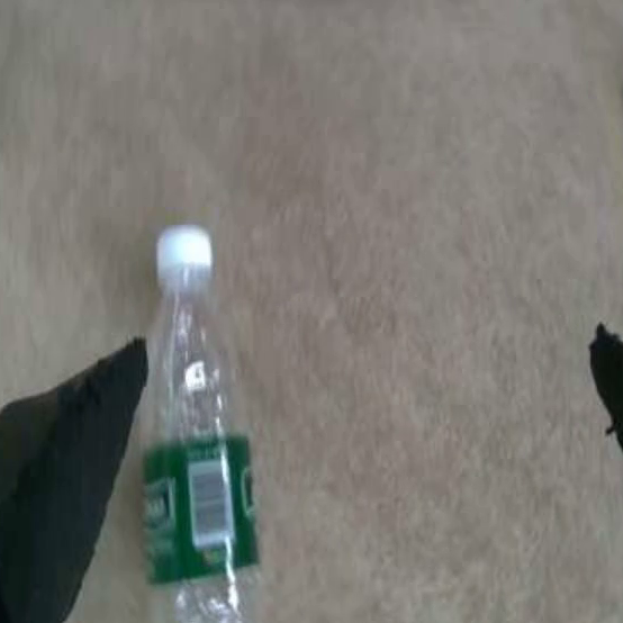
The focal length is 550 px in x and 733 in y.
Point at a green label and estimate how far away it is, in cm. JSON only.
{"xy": [198, 481], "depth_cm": 27.6}
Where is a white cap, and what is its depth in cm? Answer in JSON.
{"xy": [182, 245], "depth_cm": 31.0}
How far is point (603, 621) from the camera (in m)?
0.473
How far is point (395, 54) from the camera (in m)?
0.454
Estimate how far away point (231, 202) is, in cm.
36.7
